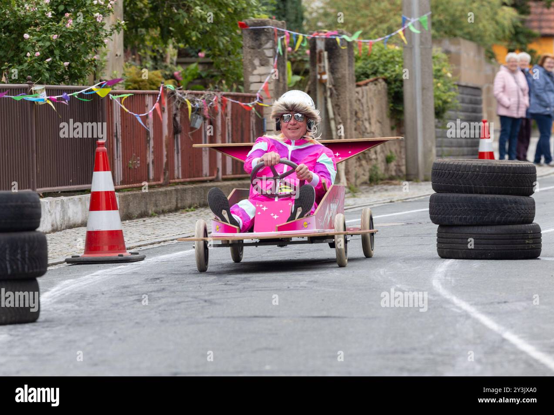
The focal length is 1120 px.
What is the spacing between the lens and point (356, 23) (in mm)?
37878

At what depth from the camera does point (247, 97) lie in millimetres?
19875

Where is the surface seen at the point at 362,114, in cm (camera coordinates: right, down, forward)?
(169, -184, 2211)

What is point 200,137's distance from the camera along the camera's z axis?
725 inches

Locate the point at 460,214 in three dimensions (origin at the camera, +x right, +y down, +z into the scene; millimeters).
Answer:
(1622, 60, 9931)

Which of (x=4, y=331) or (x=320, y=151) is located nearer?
(x=4, y=331)

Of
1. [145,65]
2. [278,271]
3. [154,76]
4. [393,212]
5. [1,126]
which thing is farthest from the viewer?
[145,65]

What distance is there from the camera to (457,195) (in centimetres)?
997

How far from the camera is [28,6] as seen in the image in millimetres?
15442

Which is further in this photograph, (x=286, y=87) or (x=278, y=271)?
(x=286, y=87)

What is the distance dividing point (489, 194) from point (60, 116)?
668 cm

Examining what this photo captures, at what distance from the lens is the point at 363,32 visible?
1476 inches

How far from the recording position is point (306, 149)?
414 inches

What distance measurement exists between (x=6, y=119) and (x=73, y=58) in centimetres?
262

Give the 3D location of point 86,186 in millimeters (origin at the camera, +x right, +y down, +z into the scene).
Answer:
(-2573, -279, 15177)

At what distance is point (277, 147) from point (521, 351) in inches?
192

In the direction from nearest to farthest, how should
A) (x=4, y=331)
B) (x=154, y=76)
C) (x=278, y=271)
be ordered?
(x=4, y=331) → (x=278, y=271) → (x=154, y=76)

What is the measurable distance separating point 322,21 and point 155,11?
18694 mm

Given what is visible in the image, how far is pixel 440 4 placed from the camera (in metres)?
36.5

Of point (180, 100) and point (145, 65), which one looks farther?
point (145, 65)

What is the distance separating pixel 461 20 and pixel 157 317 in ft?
102

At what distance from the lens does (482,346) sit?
6224mm
